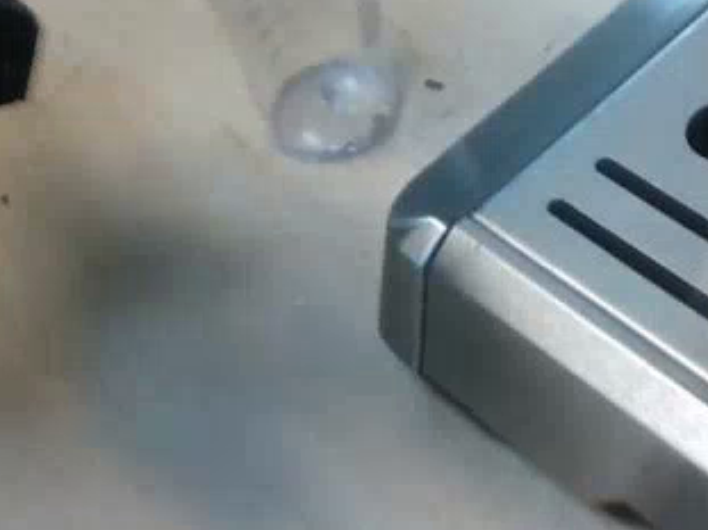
the surface at [94, 458] vs the surface at [424, 3] nearer:
surface at [94, 458]
the surface at [26, 515] distance from the surface at [408, 465] (m):
0.099
camera depth of the surface at [613, 194] (m):
0.309
closest between the surface at [383, 121] and the surface at [408, 465]:
surface at [408, 465]
the surface at [481, 46] depth (from camera) (m):
0.424
lens-to-surface at [26, 515] distance (m):
0.356
est. distance the surface at [383, 121] to the surface at [613, 194] (m):
0.116
